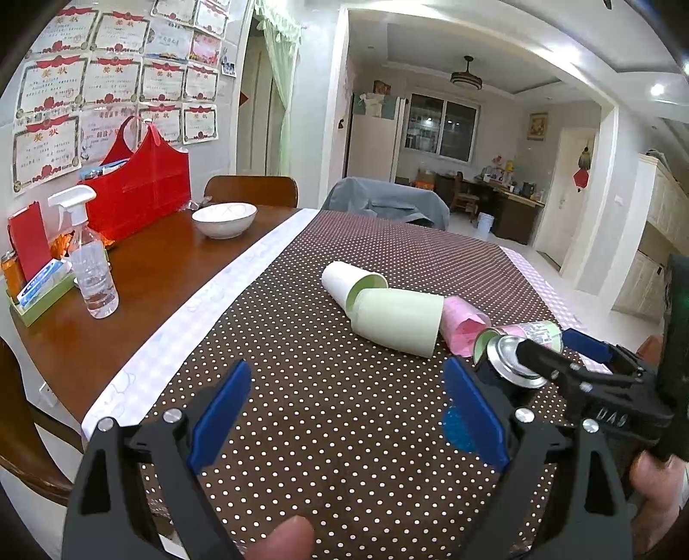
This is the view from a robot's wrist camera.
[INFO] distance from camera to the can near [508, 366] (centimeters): 17
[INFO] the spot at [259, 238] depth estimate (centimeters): 60
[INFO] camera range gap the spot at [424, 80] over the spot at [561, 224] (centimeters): 72
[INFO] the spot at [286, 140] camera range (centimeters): 202
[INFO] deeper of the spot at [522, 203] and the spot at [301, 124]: spot at [522, 203]
